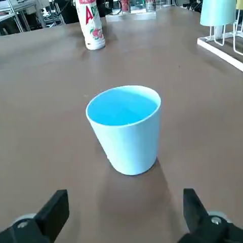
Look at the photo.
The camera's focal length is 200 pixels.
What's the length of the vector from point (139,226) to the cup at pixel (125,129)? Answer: roughly 9.2cm
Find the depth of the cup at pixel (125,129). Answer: roughly 17.6cm
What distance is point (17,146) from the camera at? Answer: roughly 31.4cm
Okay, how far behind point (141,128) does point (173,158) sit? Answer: roughly 5.5cm
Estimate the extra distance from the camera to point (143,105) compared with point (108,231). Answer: roughly 4.1cm
